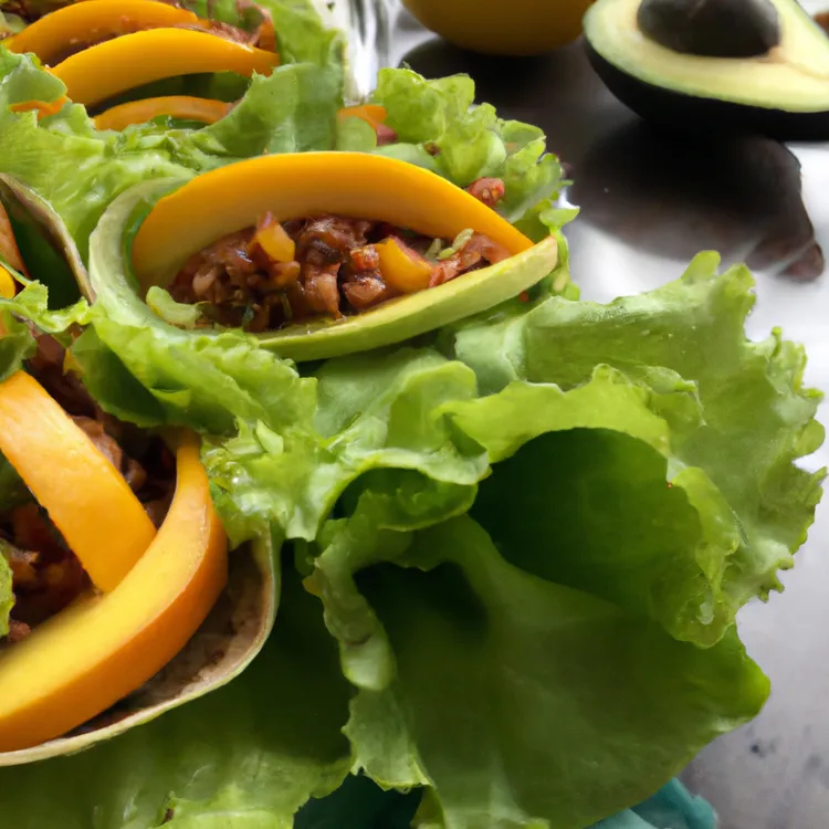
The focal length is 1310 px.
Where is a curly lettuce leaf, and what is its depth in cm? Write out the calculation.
Location: (469, 142)
Edges: (378, 84), (573, 212)
Apparent size = √((573 - 378)² + (212 - 84)²) = 233 px
Physical size ≈ 6.6 cm
Depth = focal length · physical size / apparent size = 1310 · 6.6 / 233 = 37.1 cm
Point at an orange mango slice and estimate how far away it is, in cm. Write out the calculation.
Location: (154, 62)
Edges: (52, 73), (273, 53)
Apparent size = √((273 - 52)² + (73 - 53)²) = 222 px
Physical size ≈ 6.9 cm
Depth = focal length · physical size / apparent size = 1310 · 6.9 / 222 = 40.7 cm
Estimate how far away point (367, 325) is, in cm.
31.8
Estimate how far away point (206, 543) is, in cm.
27.9
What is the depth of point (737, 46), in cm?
49.8
